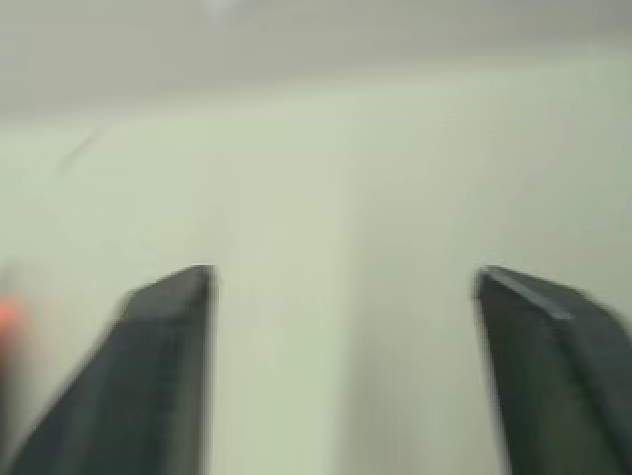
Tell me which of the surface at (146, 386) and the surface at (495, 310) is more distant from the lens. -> surface at (495, 310)
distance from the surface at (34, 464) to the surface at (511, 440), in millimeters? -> 53
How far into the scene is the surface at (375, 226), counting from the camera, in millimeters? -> 213
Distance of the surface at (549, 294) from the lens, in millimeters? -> 88
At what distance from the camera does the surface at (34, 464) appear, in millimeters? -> 65
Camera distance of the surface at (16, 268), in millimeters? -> 230
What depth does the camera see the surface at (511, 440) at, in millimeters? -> 91
